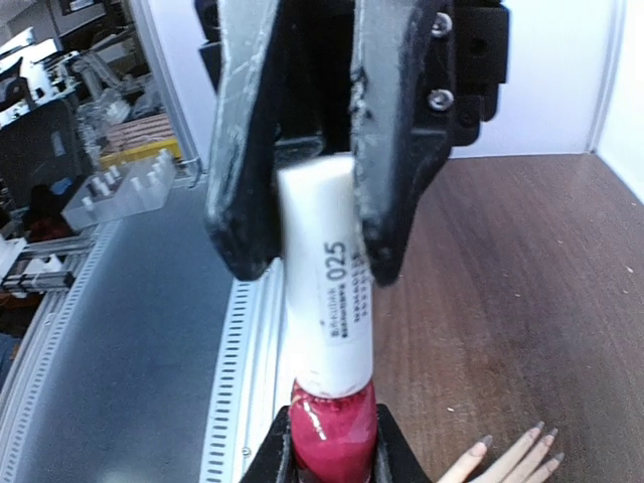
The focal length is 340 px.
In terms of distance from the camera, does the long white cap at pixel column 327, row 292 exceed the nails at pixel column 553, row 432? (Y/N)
N
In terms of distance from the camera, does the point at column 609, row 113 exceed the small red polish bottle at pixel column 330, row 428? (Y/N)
Y
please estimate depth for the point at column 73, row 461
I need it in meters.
The camera is 0.308 m from the point at column 73, row 461.
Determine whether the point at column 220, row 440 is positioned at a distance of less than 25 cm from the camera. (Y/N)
N
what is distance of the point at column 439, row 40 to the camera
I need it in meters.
About 0.079 m.
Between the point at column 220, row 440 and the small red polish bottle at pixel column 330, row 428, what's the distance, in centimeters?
About 36.1 cm.
